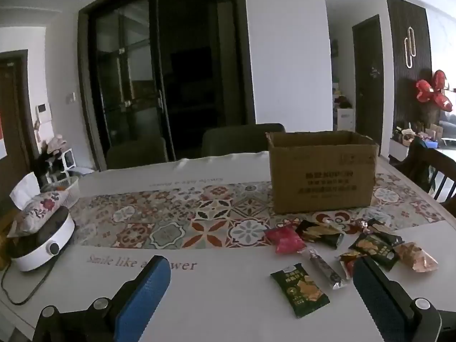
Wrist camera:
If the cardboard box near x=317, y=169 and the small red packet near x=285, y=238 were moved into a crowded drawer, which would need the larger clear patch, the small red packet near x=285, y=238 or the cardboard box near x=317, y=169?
the cardboard box
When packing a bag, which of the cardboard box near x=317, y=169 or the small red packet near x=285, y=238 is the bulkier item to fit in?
the cardboard box
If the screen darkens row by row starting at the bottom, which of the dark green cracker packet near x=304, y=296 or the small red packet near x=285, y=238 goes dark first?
the dark green cracker packet
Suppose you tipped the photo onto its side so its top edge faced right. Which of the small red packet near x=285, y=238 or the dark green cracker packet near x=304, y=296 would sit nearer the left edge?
the dark green cracker packet
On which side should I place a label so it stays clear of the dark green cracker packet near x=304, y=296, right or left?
left
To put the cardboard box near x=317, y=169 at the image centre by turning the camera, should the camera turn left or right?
right
